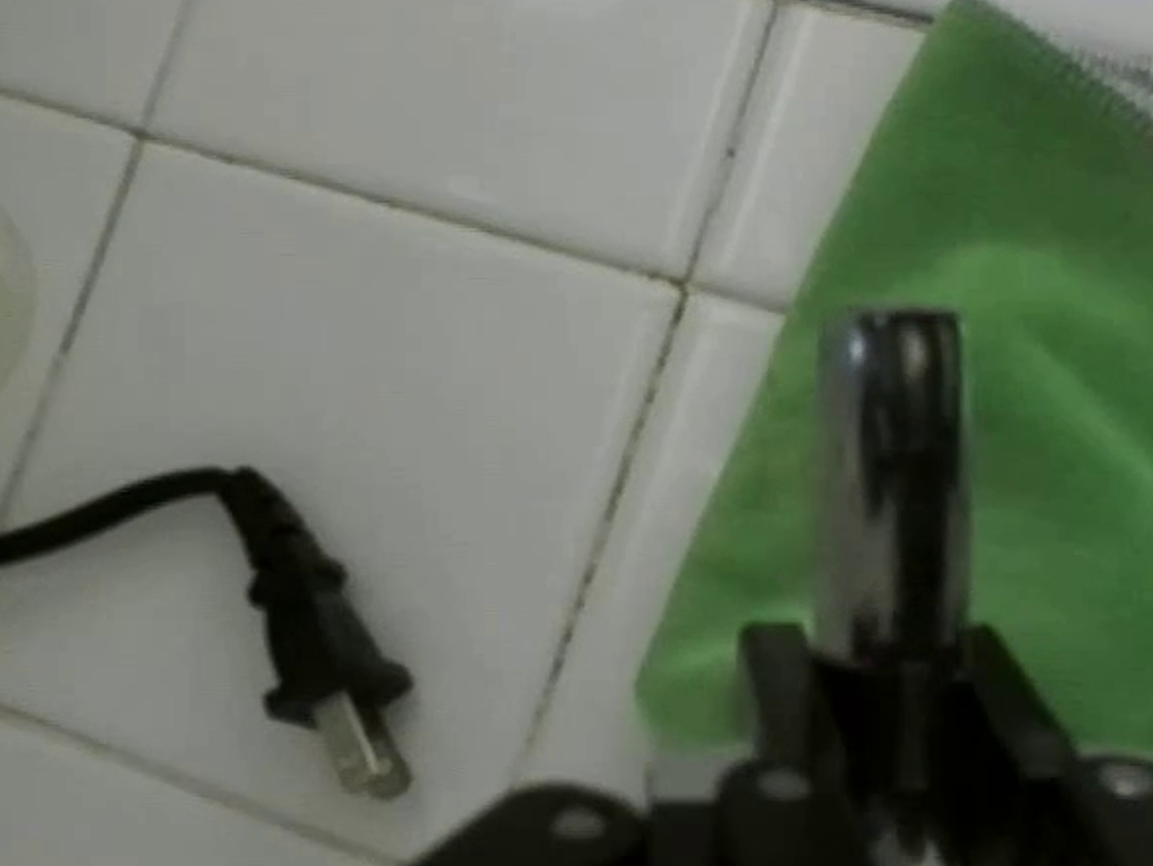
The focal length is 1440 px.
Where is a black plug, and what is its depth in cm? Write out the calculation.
Location: (343, 681)
Endpoints: (240, 536), (400, 791)
Apparent span = sqrt((400 - 240)^2 + (791 - 536)^2) = 301 px
True span ≈ 5.3 cm
Distance from the camera = focal length * true span / apparent span = 1440 * 5.3 / 301 = 25.4 cm
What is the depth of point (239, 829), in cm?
25.8
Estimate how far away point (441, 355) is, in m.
0.26
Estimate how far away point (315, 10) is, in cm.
27.5
